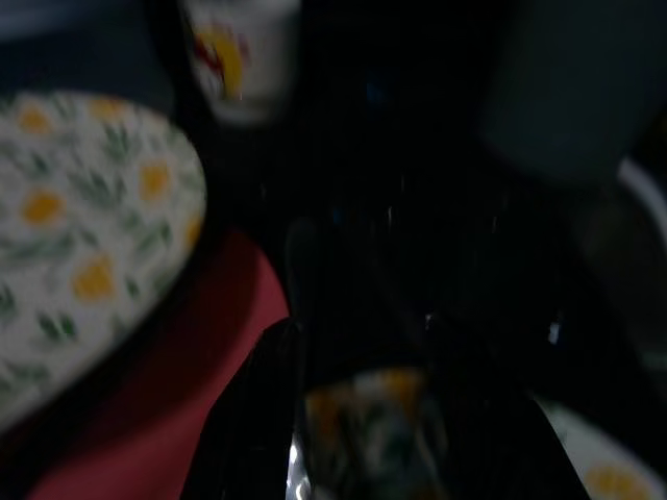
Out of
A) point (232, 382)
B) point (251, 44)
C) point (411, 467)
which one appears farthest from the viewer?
point (251, 44)

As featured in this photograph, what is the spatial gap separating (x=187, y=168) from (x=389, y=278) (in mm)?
117

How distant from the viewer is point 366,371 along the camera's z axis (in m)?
0.187

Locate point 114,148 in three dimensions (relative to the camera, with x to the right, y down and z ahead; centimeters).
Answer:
(-10.8, -4.9, 20.1)

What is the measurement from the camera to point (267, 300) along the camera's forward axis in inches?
7.65

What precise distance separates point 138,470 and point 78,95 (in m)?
0.187

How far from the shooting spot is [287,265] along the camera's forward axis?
0.752ft

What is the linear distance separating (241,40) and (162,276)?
0.210m

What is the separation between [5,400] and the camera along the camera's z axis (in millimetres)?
112

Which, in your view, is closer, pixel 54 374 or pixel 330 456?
pixel 54 374

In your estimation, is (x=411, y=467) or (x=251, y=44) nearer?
(x=411, y=467)

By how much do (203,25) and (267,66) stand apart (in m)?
0.049

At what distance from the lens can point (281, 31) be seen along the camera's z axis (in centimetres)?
29.5

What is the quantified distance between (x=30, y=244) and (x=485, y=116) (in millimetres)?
290

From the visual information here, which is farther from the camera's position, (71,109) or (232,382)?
(71,109)

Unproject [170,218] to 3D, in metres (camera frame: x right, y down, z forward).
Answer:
(-0.067, -0.013, 0.169)

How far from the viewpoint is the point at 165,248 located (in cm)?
15.7

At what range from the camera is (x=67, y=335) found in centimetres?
13.0

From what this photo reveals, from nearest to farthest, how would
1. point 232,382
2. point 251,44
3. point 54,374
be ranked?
point 232,382 → point 54,374 → point 251,44

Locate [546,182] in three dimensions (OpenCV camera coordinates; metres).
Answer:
(0.154, -0.050, 0.311)

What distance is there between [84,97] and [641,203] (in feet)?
1.276

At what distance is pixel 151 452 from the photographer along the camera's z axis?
0.150 meters

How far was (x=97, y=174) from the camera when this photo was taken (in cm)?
19.2
